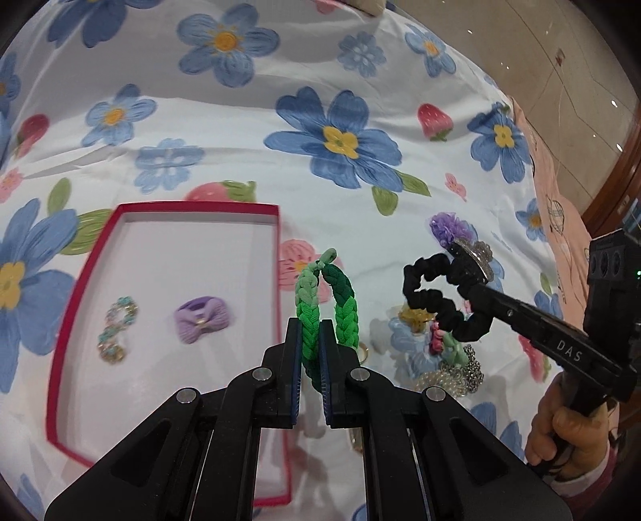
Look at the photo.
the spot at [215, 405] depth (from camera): 6.7 cm
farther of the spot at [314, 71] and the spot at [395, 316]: the spot at [314, 71]
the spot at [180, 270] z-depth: 23.3 cm
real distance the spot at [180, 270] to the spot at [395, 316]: 23.6 cm
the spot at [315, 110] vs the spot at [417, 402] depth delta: 35.6 cm
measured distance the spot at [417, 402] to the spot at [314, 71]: 51.4 cm
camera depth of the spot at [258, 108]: 38.4 cm
